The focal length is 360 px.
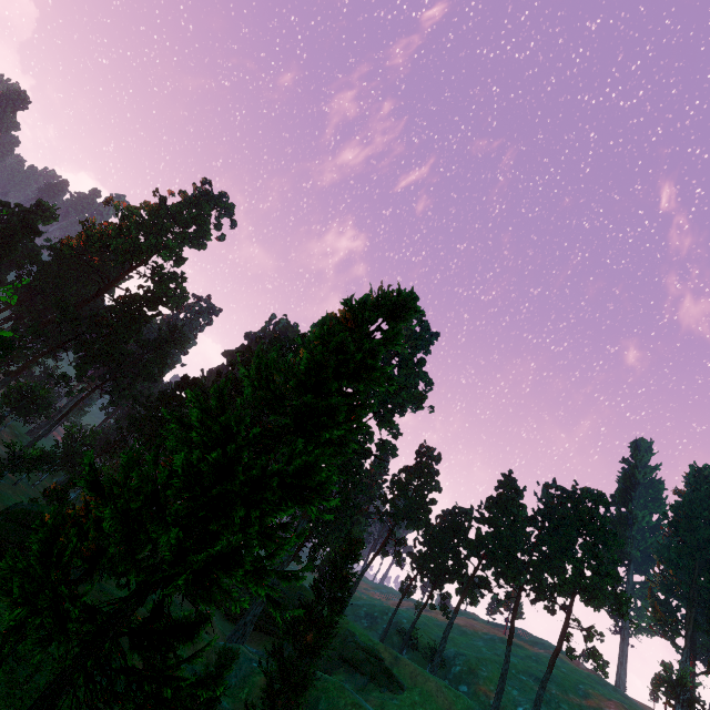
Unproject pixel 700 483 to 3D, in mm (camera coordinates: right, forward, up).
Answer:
(73555, 75562, -27273)

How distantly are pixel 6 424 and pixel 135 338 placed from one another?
73.7 feet

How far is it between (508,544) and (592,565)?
12.3 meters

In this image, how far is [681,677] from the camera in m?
56.0

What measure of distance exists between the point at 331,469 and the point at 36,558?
8.95 meters

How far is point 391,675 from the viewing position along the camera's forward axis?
40.0 metres

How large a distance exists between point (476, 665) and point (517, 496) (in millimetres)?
28682

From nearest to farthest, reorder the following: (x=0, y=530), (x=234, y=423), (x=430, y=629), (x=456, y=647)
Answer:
1. (x=234, y=423)
2. (x=0, y=530)
3. (x=456, y=647)
4. (x=430, y=629)

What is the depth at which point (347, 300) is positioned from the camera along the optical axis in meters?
15.6

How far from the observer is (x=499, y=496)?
5781 centimetres

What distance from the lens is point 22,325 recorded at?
69688mm

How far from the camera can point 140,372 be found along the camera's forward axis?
57.8m

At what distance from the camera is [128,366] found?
59125 millimetres

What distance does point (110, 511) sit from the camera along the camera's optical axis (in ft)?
29.2

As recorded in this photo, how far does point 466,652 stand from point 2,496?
7118 cm

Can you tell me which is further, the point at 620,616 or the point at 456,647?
the point at 456,647

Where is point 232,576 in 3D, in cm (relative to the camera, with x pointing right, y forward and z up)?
(-313, 905, -565)

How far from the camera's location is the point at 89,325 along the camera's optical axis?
55.5 m

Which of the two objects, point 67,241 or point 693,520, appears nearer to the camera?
point 67,241

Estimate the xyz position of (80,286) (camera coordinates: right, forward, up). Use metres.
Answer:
(-50.61, 65.44, 12.58)

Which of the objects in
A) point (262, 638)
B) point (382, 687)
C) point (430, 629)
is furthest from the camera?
point (430, 629)

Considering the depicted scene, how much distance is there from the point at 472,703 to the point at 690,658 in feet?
183

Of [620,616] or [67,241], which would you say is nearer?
[620,616]
